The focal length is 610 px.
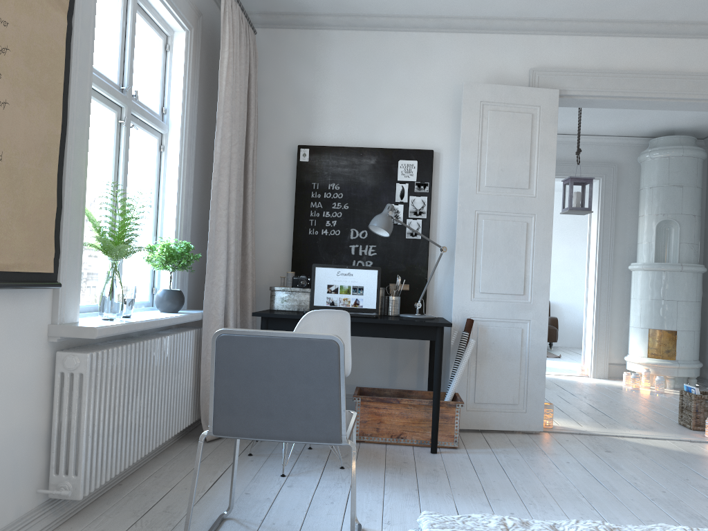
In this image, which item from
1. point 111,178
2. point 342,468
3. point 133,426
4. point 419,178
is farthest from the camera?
point 419,178

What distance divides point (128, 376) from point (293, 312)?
1.31 metres

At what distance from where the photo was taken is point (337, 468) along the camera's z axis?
317 centimetres

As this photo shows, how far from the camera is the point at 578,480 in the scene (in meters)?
3.17

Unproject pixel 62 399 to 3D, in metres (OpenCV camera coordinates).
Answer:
(-1.10, 0.47, 2.31)

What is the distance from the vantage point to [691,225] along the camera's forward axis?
6575 mm

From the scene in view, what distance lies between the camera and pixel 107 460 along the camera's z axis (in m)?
2.48

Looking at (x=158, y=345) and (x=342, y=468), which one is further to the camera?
(x=342, y=468)

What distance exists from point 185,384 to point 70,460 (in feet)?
3.72

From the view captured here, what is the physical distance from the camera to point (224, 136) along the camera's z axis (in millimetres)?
3567

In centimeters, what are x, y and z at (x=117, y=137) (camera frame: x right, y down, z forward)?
(-113, -67, 294)

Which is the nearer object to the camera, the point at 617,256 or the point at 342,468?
the point at 342,468

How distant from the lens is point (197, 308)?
156 inches

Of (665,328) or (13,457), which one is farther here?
(665,328)

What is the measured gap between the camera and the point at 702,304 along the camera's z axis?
7.06 meters

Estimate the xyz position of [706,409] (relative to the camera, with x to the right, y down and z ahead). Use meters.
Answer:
(2.61, 0.98, 4.54)

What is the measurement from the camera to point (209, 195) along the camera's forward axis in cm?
410

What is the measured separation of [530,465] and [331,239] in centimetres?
194

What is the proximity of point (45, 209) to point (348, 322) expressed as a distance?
1514mm

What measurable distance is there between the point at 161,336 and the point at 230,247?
0.82 m

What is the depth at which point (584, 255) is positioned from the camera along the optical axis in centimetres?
1108

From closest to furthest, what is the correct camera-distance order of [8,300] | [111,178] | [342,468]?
[8,300], [111,178], [342,468]

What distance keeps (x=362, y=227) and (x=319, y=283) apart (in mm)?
572
